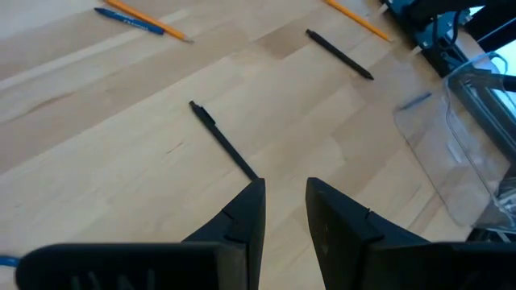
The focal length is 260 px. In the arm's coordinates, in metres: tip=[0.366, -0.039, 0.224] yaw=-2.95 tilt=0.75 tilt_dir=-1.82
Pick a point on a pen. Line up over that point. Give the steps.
Pen: at (223, 139)
Spot straight below the gripper: (200, 219)
Gap right in the picture ≈ 0.023 m
Gap up in the picture ≈ 0.102 m
Picture right, in the arm's axes = (cos(yaw), sin(yaw)) = (cos(-2.95), sin(-2.95)) = (-0.982, -0.190)
Picture up, in the arm's axes = (-sin(yaw), cos(yaw)) = (0.190, -0.982)
Move = gap right × picture right + gap up × picture up = 0.023 × (-0.982, -0.190) + 0.102 × (0.190, -0.982) = (-0.003, -0.105) m
Goal = tip + move = (0.366, -0.039) + (-0.003, -0.105) = (0.363, -0.144) m
Length of the move = √((-0.003)² + (-0.105)²) = 0.105 m
Already lined up (within 0.02 m)? 0.105 ≥ 0.02, so no
